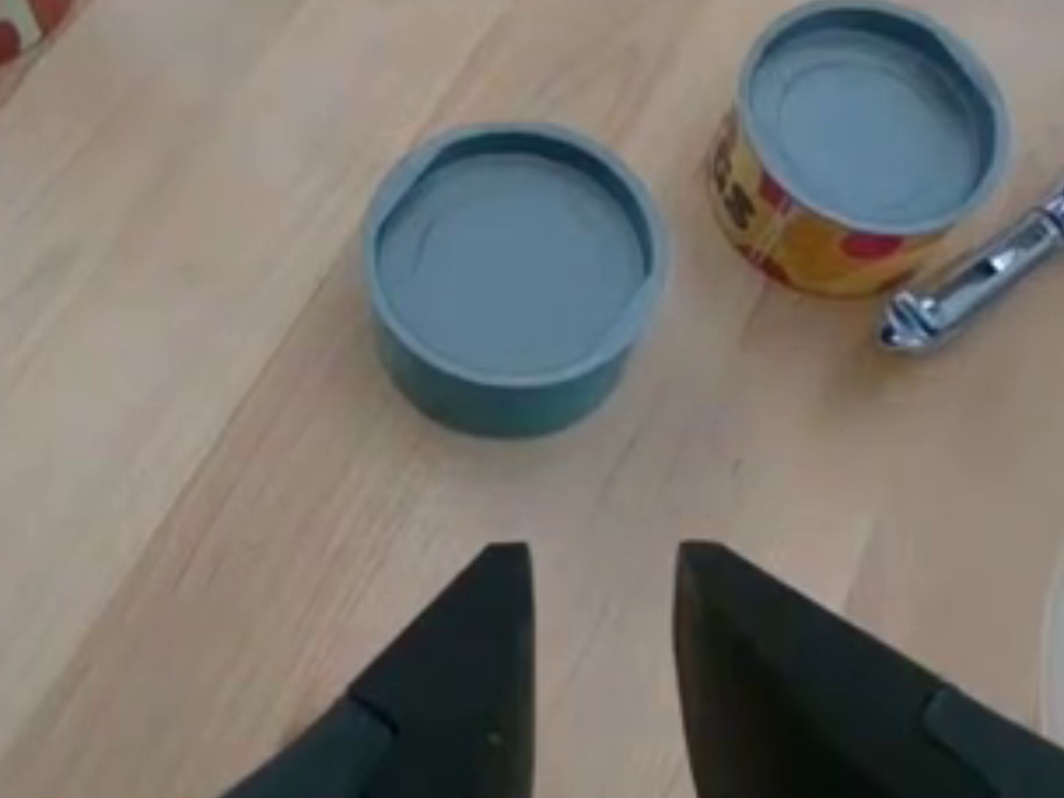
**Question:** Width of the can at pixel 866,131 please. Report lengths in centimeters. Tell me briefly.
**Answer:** The breadth of the can at pixel 866,131 is about 5.9 centimeters.

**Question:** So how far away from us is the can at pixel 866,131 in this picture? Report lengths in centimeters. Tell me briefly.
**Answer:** The depth of the can at pixel 866,131 is 26.3 centimeters.

